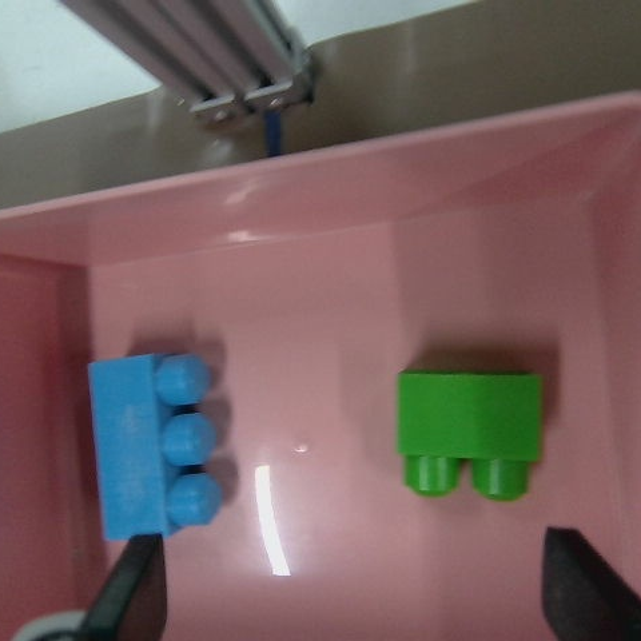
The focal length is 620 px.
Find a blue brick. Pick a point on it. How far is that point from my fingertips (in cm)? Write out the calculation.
Where the fingertips would meet: at (350, 544), depth ≈ 16.0 cm
Blue brick: at (146, 441), depth ≈ 32.1 cm
Forward = object depth − fingertip depth = 32.1 − 16.0 = 16.1 cm
Right of the fingertips ≈ -9.4 cm
Down from the fingertips ≈ 0.5 cm
Straight-line distance = √(forward² + right² + down²) = √(16.1² + (-9.4)² + 0.5²) = 18.6 cm
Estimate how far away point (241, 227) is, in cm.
31.3
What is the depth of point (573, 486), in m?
0.298
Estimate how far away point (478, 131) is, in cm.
21.5
